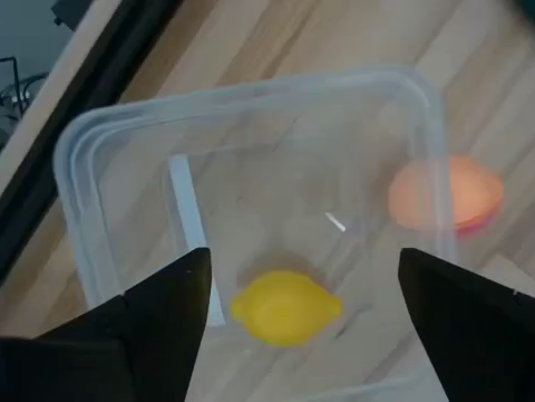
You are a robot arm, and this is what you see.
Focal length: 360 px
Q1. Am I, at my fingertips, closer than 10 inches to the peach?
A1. Yes

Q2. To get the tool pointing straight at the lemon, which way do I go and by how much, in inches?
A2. left 0.2, down 2.7

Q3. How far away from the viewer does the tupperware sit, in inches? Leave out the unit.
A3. 8.6

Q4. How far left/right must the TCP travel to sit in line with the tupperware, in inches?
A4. left 4.2

